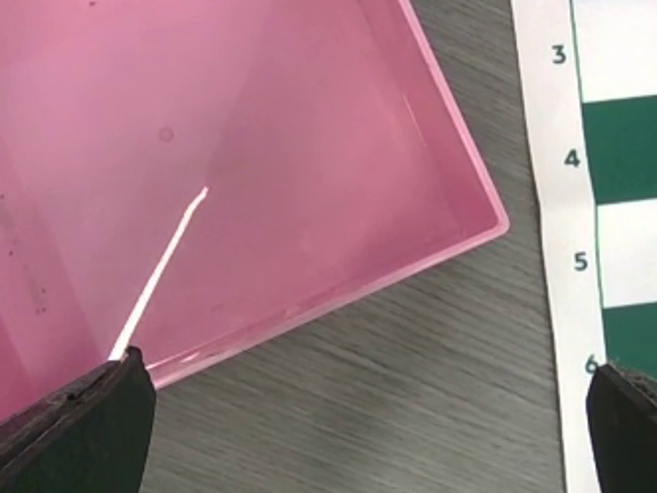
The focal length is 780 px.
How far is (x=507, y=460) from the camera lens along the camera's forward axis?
0.888ft

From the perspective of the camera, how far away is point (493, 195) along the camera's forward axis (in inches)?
7.79

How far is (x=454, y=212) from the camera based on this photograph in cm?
26.2

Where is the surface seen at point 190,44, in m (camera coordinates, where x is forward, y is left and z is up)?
(0.275, 0.047, 0.069)

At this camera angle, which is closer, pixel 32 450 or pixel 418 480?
pixel 32 450

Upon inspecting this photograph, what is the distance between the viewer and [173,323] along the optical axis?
27.5 cm

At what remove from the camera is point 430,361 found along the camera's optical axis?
0.273 metres

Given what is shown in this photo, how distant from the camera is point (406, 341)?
273 mm

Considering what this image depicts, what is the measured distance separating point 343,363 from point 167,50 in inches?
4.87

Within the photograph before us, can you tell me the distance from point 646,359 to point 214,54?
0.609ft

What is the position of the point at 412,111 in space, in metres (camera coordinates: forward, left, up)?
(0.264, -0.029, 0.045)

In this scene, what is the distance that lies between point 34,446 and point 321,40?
0.660 feet

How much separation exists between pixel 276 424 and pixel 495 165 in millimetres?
120

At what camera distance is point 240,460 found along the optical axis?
0.903 feet

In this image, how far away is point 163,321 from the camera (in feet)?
0.902

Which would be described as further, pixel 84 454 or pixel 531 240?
pixel 531 240

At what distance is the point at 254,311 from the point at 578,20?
15.3cm

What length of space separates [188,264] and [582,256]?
5.45 inches

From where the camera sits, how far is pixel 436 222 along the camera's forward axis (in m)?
0.269

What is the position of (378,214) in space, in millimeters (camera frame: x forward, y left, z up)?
(270, -18, 11)

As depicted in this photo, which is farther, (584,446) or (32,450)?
(584,446)
